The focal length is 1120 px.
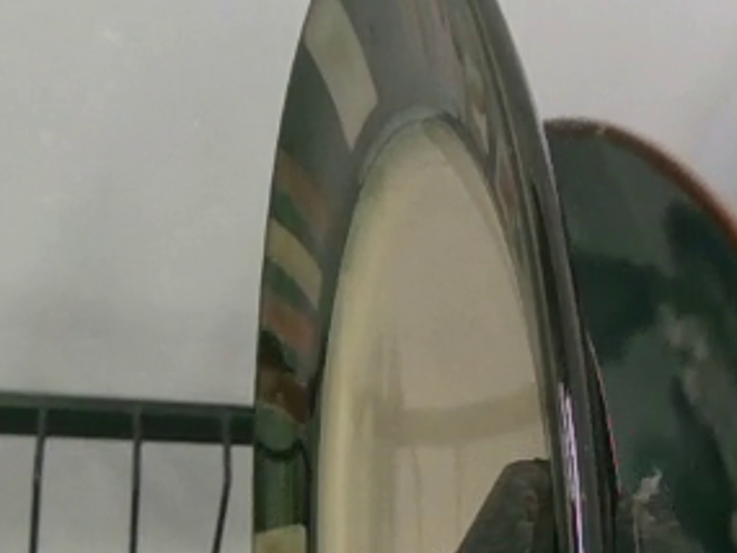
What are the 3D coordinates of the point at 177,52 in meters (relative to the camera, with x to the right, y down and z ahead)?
(-0.054, -0.066, 0.360)

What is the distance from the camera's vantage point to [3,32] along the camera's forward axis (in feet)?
1.16

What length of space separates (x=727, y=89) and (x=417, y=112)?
0.22 metres

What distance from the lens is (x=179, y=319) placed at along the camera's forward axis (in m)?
0.43

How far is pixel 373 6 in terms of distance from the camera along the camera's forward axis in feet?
0.65

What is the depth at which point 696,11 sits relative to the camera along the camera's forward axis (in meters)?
0.36

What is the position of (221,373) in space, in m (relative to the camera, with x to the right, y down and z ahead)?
(-0.054, 0.038, 0.454)

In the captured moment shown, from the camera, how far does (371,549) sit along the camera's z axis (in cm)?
25.1

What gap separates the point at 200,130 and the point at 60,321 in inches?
3.85

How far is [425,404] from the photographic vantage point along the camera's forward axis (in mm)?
217

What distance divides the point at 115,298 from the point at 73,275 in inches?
0.65

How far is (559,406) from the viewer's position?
0.11m

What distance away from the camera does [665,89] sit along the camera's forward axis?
37.8 centimetres

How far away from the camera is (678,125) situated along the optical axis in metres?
0.39

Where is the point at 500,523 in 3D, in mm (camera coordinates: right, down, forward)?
(14, 27, 120)
